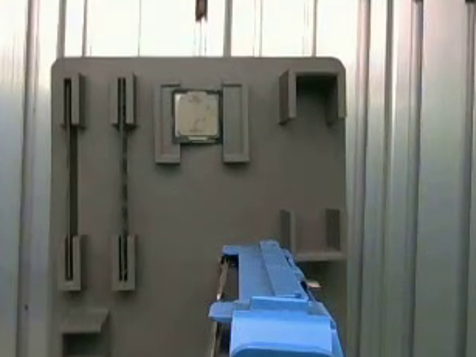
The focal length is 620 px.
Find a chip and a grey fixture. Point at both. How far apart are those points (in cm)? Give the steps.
Chip: at (194, 117), depth ≈ 42.5 cm
Grey fixture: at (197, 236), depth ≈ 43.1 cm
Gap in the image plane ≈ 8.3 cm
Depth gap = 43.1 - 42.5 = 0.6 cm
Straight-line distance = √(gap in the image plane² + depth gap²) = √(8.3² + 0.6²) = 8.3 cm
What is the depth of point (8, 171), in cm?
43.3
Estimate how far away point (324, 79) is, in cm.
41.5
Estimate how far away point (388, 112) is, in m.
0.45
